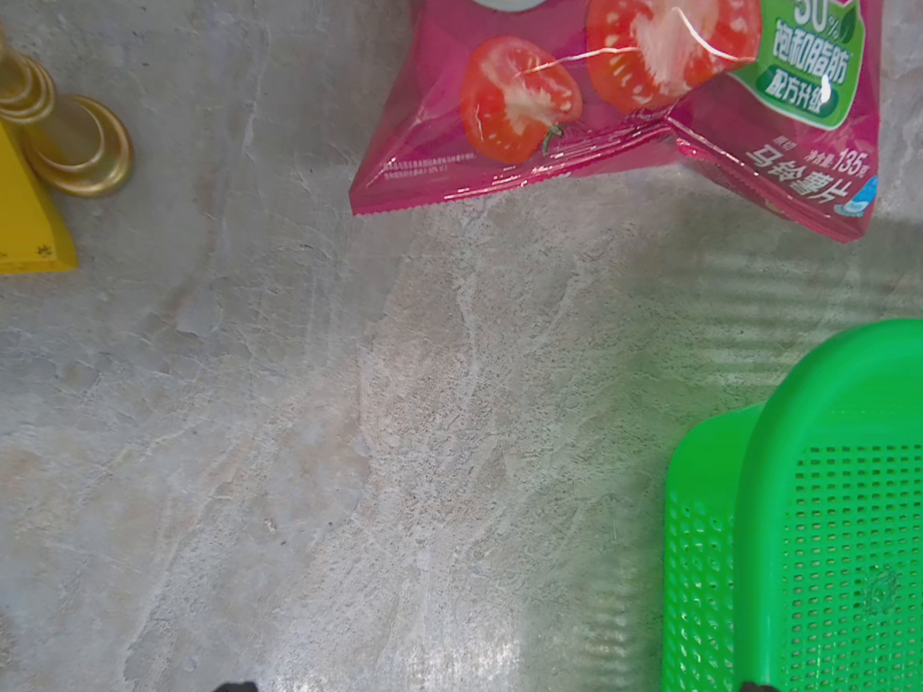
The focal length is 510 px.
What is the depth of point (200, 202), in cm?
18.9
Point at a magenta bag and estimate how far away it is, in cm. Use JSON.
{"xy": [604, 52], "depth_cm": 14.9}
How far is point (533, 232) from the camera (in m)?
0.230
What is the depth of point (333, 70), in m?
0.201
